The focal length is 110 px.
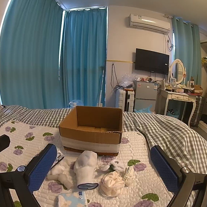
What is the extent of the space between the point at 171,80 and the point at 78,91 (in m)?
1.927

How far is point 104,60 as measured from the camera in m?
2.175

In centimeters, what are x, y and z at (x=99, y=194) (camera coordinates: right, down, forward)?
(-1.1, 24.4, 23.0)

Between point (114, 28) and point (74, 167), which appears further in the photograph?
point (114, 28)

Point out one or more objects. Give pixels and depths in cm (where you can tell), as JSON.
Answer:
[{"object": "cream scrunchie", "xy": [113, 183], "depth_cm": 23.8}, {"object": "blue tissue pack", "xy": [73, 201], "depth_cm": 17.4}, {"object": "small fridge", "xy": [145, 94], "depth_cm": 180.5}, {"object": "grey checked bedspread", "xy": [177, 136], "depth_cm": 38.6}, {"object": "dressing table", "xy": [180, 97], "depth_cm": 169.6}, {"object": "open cardboard box", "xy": [92, 131]}]

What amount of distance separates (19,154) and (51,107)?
1655mm

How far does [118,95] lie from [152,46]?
4.113 ft

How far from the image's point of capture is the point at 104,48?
2.111m

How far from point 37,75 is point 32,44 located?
0.481 meters

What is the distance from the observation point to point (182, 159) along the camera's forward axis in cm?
28.3

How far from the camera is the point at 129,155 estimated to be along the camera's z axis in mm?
385

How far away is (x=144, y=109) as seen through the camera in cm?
166.2

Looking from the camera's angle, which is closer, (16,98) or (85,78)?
(16,98)

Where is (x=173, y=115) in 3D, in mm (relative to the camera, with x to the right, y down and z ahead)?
(1334, 194, 1826)

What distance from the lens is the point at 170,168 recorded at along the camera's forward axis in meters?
0.063

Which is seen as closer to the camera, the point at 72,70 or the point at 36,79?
the point at 36,79

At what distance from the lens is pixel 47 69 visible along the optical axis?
5.421 feet

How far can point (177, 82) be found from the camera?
1931mm
